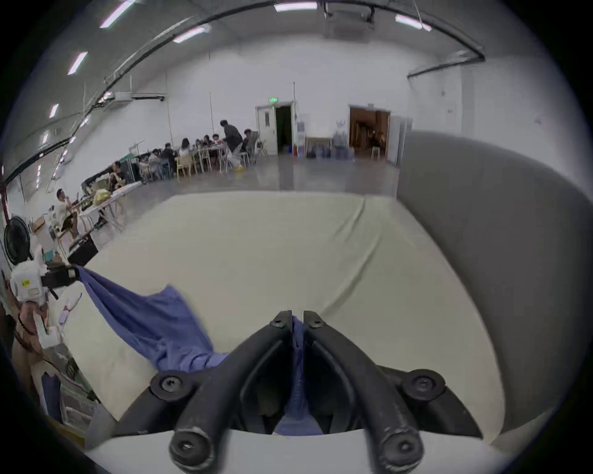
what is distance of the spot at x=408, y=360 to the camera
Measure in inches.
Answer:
12.1 in.
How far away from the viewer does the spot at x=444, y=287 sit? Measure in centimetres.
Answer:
47.2 cm.
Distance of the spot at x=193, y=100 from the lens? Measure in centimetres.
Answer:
It's about 516.7 cm away.
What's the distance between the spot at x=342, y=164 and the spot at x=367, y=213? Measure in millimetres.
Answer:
Around 4774 mm, point to point.
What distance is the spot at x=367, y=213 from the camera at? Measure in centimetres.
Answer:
Its depth is about 96.3 cm.
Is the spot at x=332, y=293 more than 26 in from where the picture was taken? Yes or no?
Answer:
no
